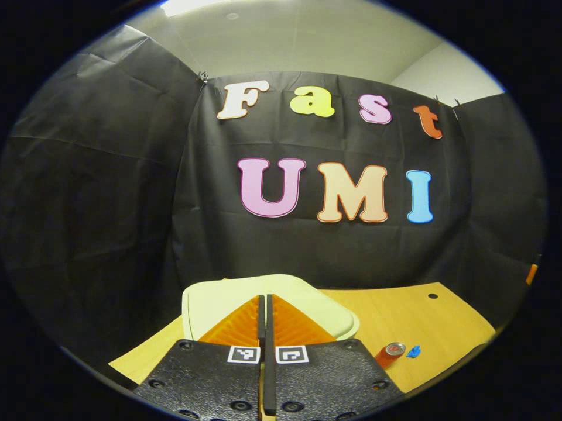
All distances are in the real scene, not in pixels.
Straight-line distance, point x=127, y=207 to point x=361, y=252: 973 mm.
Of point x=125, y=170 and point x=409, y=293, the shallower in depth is point x=125, y=170.
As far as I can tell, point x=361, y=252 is 757 mm from the camera.
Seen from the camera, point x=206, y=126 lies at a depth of 784 mm.
